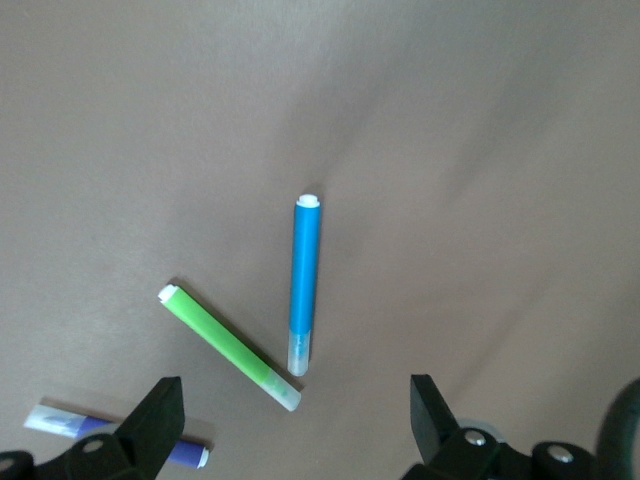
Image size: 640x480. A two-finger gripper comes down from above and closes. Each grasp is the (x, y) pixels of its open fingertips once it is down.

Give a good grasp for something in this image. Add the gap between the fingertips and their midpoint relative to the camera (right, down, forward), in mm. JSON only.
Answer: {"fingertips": [[65, 443], [83, 397]], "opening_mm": 46, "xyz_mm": [-186, 135, 288]}

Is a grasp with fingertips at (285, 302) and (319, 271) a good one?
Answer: No

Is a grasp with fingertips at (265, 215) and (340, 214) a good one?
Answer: No

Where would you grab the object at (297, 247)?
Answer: [[278, 285], [325, 289]]

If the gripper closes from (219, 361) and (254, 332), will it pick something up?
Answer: Yes

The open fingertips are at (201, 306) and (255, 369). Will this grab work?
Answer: No

